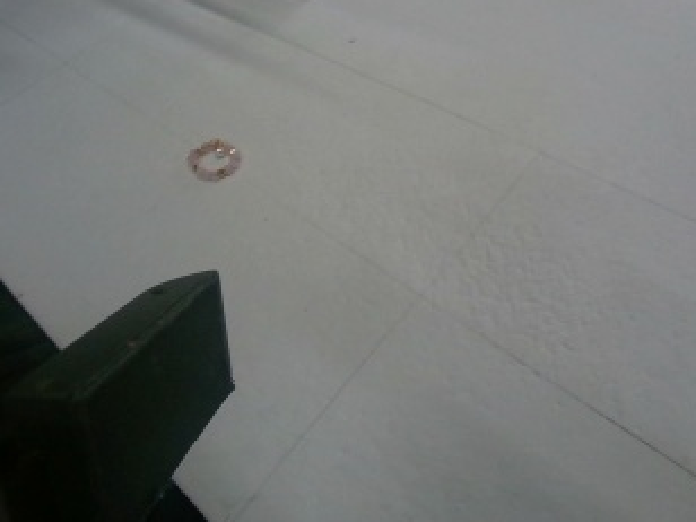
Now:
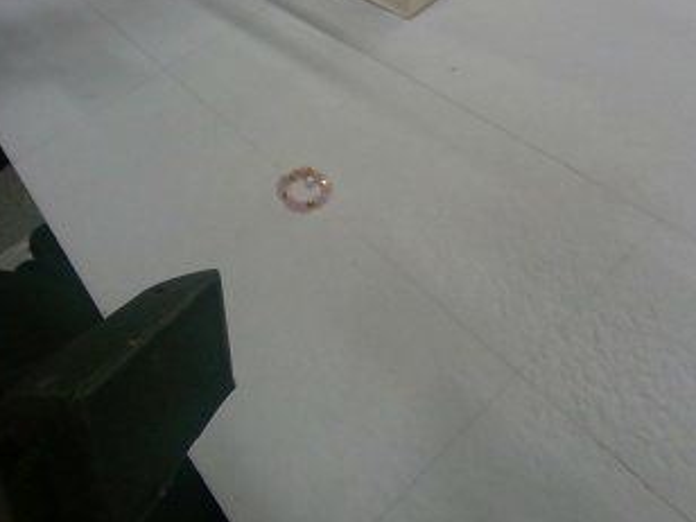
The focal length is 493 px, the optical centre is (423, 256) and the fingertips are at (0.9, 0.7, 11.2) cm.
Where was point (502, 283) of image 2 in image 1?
[403, 221]
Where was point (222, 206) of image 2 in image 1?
[134, 184]
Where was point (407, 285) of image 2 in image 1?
[317, 234]
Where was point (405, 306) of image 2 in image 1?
[316, 251]
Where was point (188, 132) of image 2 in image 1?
[95, 119]
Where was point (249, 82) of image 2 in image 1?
[154, 68]
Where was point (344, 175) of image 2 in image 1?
[252, 144]
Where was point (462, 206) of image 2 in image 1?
[364, 160]
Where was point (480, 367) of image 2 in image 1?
[386, 295]
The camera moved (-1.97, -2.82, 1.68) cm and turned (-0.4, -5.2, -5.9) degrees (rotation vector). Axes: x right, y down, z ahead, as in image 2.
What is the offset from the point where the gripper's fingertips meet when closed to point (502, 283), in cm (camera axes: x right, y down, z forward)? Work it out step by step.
Same point in image 1: (403, 221)
Lens distortion: small
With the camera's turn undone = (403, 221) rotated by (0.4, 5.2, 5.9) degrees = (452, 218)
Shift in y = 218 - 283 = -65 px
Pixels from centre = 218 - 256 = -38 px
Depth = (focal length · move down - pixels from centre · move ahead) / shift = (493 · (-2.82) - (-38) · 1.68) / (-65) = (-1390.26 - (-63.84)) / (-65) = -1326.42 / (-65) = 20.4 cm
Right of the camera = (x - centre x) · depth / focal length = (502 - 423) · 20.4 / 493 = 3.3 cm
Down from the camera = (y - centre y) · depth / focal length = (283 - 256) · 20.4 / 493 = 1.1 cm
From the fingertips = (right, down, depth) - fingertips = (3.3, 1.1, 20.4) - (0.9, 0.7, 11.2) = (2.4, 0.4, 9.2) cm
Between the fingers? no
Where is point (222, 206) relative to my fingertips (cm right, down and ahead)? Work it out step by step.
Same point in image 1: (134, 184)
Lens distortion: small
With the camera's turn undone = (134, 184) rotated by (0.4, 5.2, 5.9) degrees = (199, 158)
Shift in y = 158 - 206 = -48 px
Pixels from centre = 158 - 256 = -98 px
Depth = (focal length · move down - pixels from centre · move ahead) / shift = (493 · (-2.82) - (-98) · 1.68) / (-48) = (-1390.26 - (-164.64)) / (-48) = -1225.62 / (-48) = 25.5 cm
Right of the camera = (x - centre x) · depth / focal length = (222 - 423) · 25.5 / 493 = -10.4 cm
Down from the camera = (y - centre y) · depth / focal length = (206 - 256) · 25.5 / 493 = -2.6 cm
From the fingertips = (right, down, depth) - fingertips = (-10.4, -2.6, 25.5) - (0.9, 0.7, 11.2) = (-11.3, -3.3, 14.3) cm
Between the fingers? no
